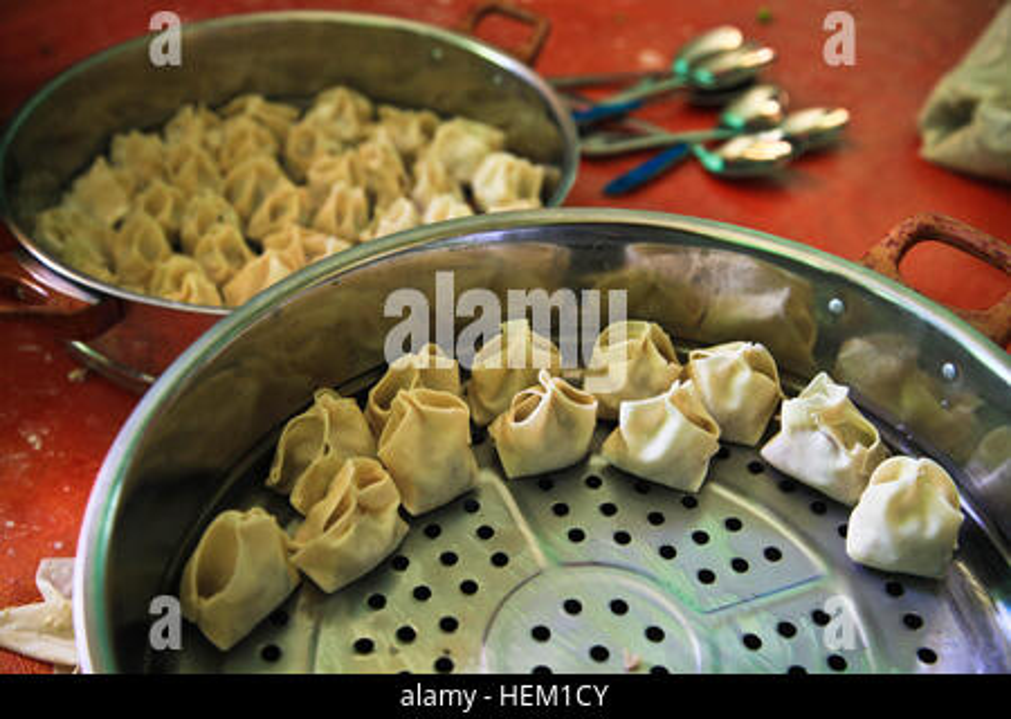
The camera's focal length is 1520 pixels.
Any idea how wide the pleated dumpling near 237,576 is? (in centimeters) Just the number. 4.0
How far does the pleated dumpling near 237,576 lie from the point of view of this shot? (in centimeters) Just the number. 59.3
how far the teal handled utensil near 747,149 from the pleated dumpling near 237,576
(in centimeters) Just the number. 46.0
